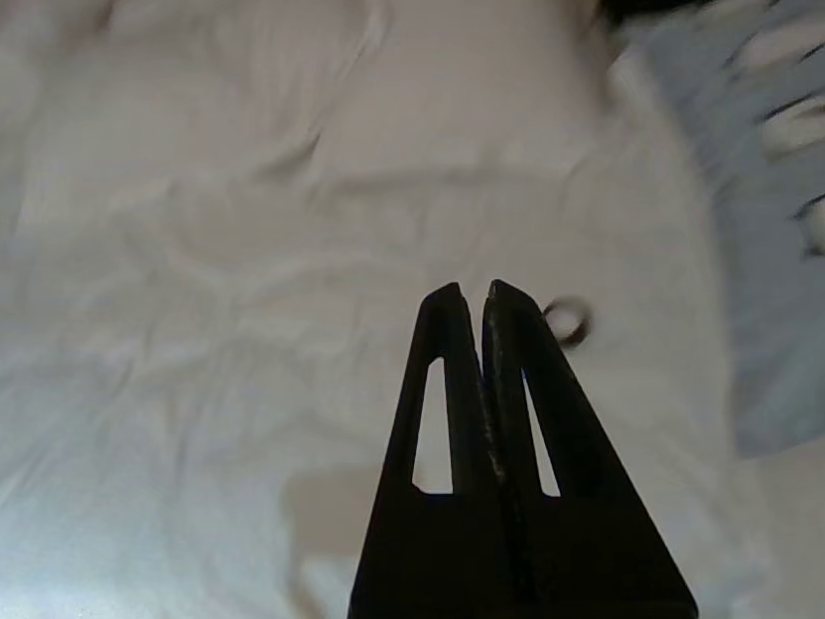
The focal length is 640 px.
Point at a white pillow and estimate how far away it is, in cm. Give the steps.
Location: (474, 95)
Opposite edges: (358, 73), (604, 73)
Apparent size = 604 - 358 = 246 px
Actual size ≈ 35.5 cm
Depth = focal length * actual size / apparent size = 640 * 35.5 / 246 = 92.4 cm
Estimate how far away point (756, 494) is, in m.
0.563
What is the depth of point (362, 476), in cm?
67.9
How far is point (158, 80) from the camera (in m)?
1.057
